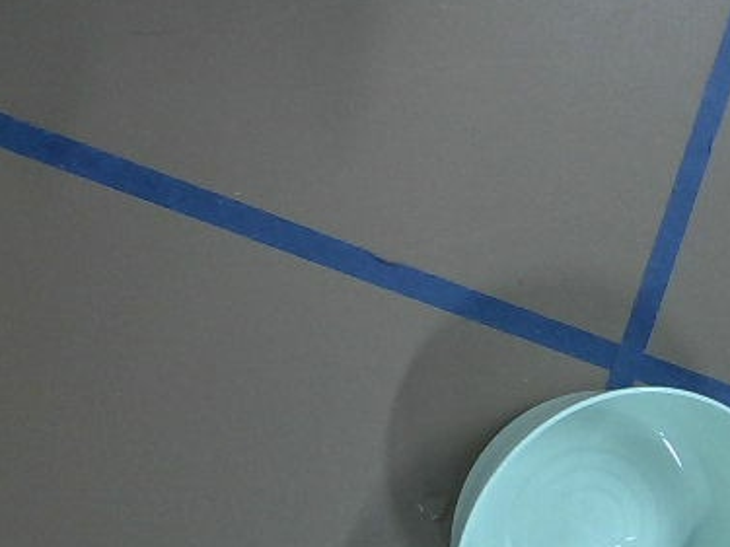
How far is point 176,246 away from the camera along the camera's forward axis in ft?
0.97

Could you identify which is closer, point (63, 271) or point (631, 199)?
point (63, 271)

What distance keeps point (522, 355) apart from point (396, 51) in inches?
4.44

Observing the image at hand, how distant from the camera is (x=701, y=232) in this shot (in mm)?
318

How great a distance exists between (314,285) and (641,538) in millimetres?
146

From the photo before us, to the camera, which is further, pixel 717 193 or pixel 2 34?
pixel 717 193

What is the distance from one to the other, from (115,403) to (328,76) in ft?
0.41

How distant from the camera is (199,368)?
0.980ft

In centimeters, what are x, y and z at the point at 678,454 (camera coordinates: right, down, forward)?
(11.0, 6.3, 31.4)

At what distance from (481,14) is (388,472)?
158 mm

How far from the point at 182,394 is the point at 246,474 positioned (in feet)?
0.11

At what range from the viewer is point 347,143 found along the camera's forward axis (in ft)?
0.98

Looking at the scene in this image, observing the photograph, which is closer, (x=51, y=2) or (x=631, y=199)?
(x=51, y=2)

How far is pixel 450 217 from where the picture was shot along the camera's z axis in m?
0.30

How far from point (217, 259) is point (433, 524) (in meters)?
0.12

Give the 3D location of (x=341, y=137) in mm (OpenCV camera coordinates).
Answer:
(-8, -45, 298)

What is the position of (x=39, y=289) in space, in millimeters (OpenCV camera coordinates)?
(-101, 4, 290)

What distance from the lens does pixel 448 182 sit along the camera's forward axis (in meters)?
0.30

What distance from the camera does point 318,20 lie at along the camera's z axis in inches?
11.57

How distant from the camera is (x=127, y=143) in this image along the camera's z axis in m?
0.29

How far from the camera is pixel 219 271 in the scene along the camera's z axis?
29.7 centimetres
